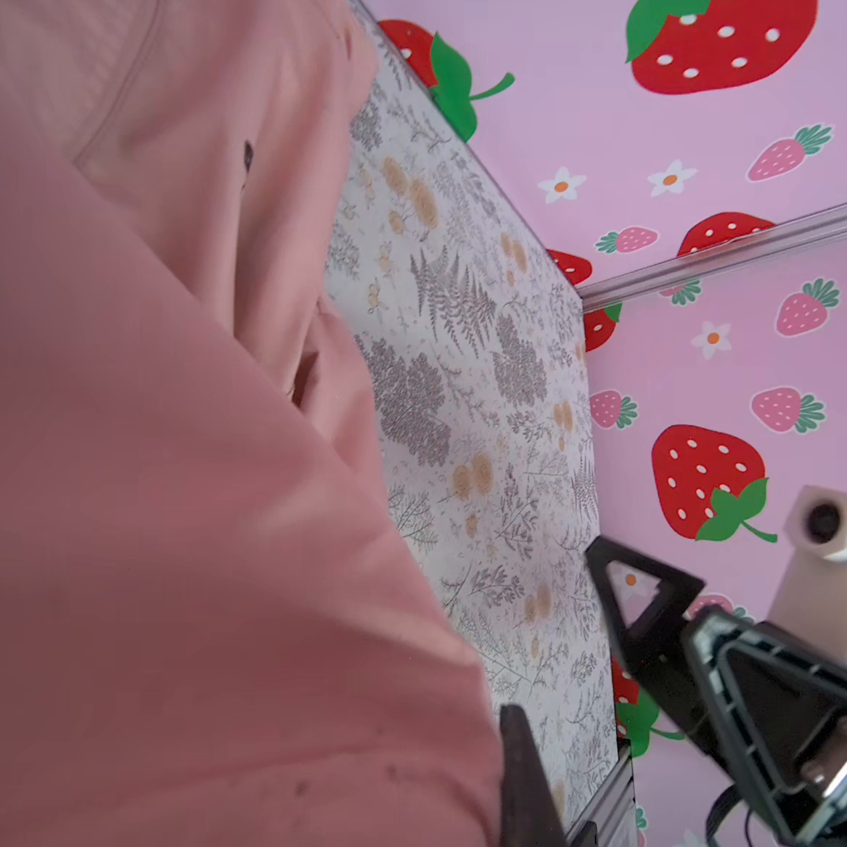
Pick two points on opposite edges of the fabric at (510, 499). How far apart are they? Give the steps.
Physical span ≈ 78.6 cm
Opposite edges: (380, 36), (593, 791)
Span in the image = √((593 − 380)² + (791 − 36)²) = 784 px
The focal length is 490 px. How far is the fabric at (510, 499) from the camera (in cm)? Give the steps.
Distance from the camera = focal length × physical span ÷ span in the image = 490 × 78.6 ÷ 784 = 49.1 cm
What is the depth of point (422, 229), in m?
0.43
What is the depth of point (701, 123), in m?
0.56
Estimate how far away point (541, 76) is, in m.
0.50
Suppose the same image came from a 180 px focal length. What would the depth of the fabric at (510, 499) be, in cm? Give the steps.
Distance from the camera = focal length × physical span ÷ span in the image = 180 × 78.6 ÷ 784 = 18.0 cm
